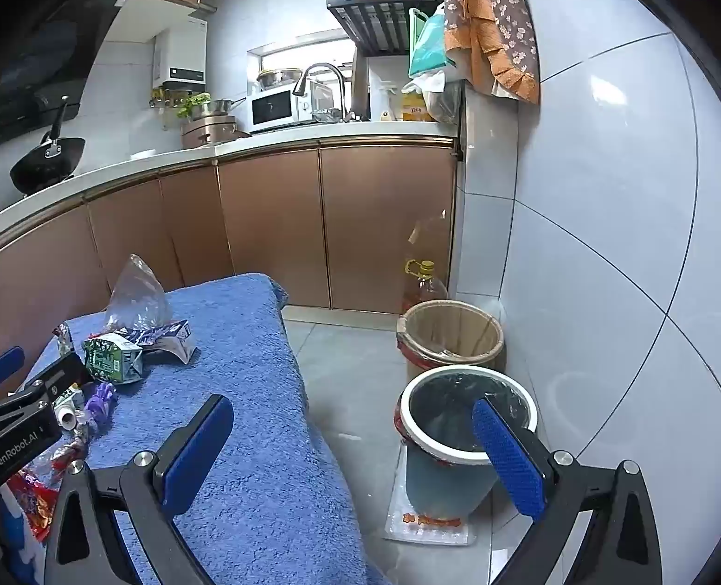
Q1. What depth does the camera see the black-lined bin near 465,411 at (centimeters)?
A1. Approx. 53.6 cm

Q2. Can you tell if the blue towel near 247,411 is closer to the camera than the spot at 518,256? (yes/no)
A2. Yes

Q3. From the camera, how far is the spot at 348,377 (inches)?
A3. Approx. 36.5 in

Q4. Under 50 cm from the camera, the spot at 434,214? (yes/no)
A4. No

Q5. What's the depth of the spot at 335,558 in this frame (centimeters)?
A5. Approx. 13.2 cm

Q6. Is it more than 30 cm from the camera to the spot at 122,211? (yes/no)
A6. Yes

